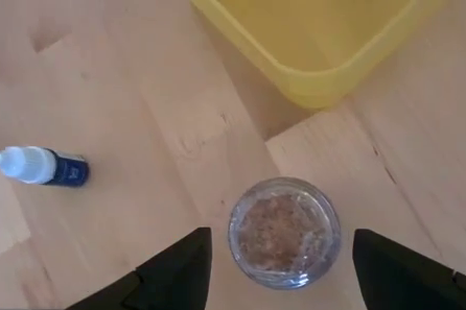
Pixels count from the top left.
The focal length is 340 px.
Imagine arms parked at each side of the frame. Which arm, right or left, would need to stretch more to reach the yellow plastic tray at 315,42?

Left.

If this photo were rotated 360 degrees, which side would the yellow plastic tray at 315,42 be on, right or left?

Right.

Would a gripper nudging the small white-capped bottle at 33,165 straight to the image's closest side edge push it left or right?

Left.

